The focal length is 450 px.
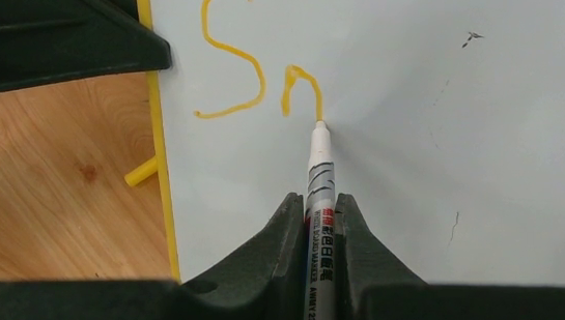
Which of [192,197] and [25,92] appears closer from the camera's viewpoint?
[192,197]

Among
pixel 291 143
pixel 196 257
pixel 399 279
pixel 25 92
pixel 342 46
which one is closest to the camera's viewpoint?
pixel 399 279

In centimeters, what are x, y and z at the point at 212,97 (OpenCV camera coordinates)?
(-3.1, -2.8, 20.8)

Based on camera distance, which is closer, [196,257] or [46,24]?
[46,24]

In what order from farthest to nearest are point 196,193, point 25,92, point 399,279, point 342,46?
point 25,92, point 196,193, point 342,46, point 399,279

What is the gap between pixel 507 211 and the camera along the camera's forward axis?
0.601 ft

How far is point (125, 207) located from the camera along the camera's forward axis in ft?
1.23

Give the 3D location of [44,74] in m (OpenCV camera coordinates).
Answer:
(-0.096, -0.035, 0.194)

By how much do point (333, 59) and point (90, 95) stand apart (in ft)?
0.99

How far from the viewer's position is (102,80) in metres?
0.41

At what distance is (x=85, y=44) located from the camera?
192mm

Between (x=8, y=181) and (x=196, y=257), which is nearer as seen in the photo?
(x=196, y=257)

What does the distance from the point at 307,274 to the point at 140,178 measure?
0.945 ft

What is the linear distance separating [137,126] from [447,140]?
29.1 centimetres

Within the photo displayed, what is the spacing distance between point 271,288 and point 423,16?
0.385 ft

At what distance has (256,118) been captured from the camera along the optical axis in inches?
8.09

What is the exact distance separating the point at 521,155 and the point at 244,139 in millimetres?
123

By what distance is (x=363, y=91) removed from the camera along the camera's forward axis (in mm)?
177

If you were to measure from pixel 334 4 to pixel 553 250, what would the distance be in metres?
0.14

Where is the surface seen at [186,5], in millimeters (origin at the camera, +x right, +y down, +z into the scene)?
(-39, -63, 186)

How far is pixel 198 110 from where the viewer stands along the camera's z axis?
215 mm

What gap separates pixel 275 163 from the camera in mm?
216

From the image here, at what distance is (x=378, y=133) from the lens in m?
0.19
